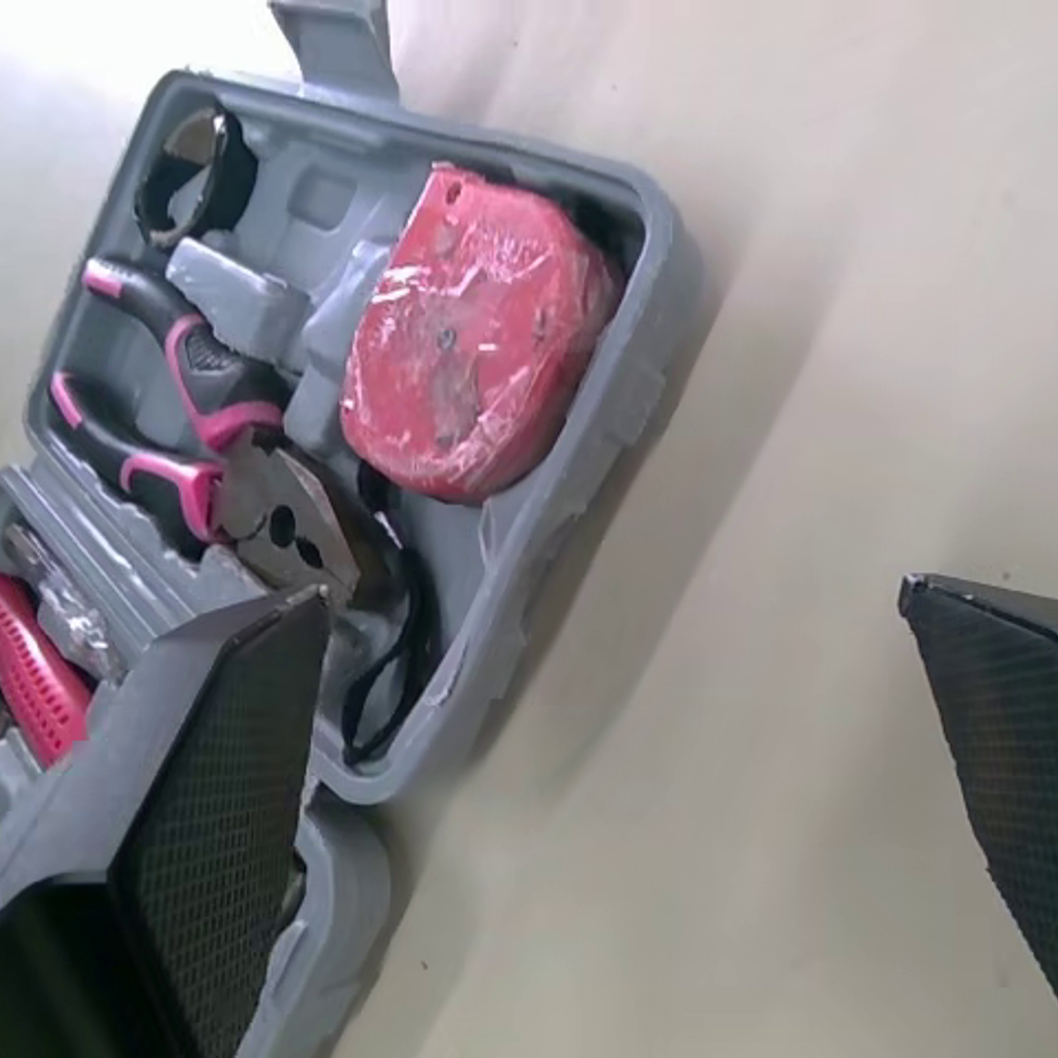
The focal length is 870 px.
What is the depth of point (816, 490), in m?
0.133
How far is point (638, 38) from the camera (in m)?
0.170
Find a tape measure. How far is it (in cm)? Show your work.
Pixel: (468, 331)
Opposite edges: (405, 488), (543, 197)
Apparent span = sqrt((543 - 405)**2 + (488 - 197)**2) = 322 px
Actual span ~ 5.5 cm
Distance from the camera = focal length * actual span / apparent span = 870 * 5.5 / 322 = 14.9 cm
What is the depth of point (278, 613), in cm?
8.5
